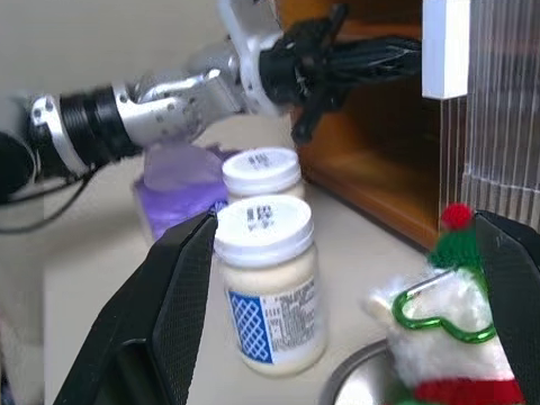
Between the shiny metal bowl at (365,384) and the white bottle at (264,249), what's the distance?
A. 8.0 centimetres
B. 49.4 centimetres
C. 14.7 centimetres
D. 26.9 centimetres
A
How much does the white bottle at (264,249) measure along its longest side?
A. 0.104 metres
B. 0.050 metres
A
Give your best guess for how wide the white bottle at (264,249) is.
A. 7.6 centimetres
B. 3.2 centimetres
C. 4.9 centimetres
C
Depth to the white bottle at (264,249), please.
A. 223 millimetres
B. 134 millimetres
A
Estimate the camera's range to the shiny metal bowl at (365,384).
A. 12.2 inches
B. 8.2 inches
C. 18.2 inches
B
